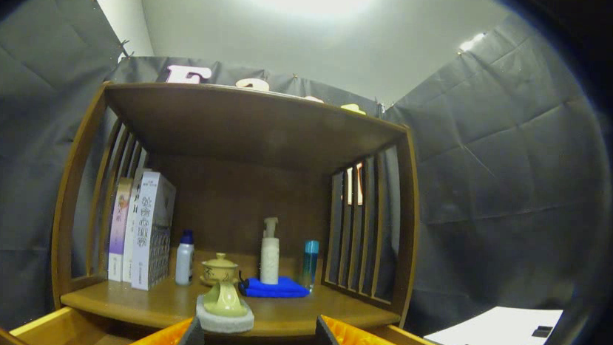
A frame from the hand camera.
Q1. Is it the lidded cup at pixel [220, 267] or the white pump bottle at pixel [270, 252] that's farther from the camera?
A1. The white pump bottle

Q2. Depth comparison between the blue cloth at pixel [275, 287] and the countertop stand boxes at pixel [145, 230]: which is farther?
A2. The blue cloth

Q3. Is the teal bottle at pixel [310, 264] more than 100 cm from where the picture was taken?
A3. No

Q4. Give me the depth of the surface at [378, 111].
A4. Approx. 154.7 cm

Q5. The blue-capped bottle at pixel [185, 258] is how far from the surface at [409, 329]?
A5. Approx. 112.6 cm

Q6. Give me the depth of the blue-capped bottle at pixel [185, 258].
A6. Approx. 40.2 cm

